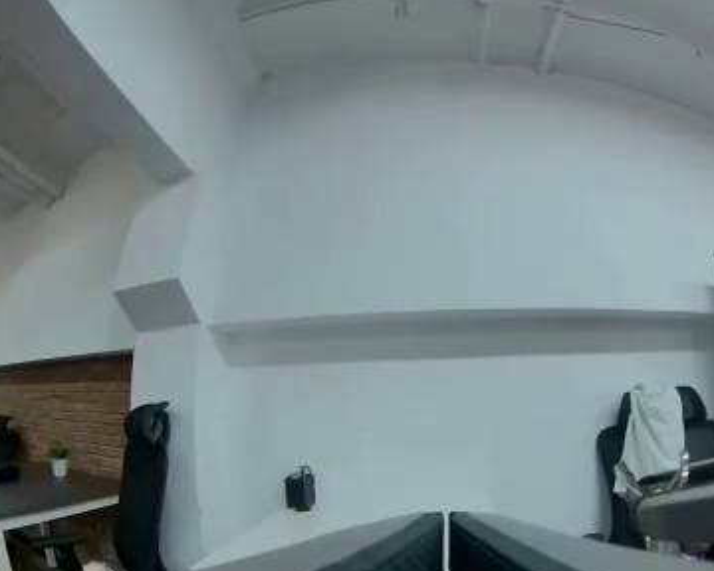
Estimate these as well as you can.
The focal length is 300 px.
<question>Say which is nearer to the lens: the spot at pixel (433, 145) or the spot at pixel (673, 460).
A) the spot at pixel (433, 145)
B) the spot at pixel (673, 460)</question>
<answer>B</answer>
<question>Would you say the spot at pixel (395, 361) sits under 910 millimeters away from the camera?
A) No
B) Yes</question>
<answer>A</answer>
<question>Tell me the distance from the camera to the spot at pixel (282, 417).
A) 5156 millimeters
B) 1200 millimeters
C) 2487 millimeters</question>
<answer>B</answer>
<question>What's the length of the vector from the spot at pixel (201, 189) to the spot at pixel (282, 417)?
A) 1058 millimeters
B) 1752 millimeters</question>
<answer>A</answer>
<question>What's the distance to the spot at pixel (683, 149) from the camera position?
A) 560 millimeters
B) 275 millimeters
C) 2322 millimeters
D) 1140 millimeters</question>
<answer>D</answer>
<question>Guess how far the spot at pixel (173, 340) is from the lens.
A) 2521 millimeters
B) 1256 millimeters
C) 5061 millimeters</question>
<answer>B</answer>
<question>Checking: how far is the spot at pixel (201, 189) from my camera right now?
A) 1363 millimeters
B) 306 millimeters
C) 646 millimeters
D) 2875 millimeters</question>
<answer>A</answer>
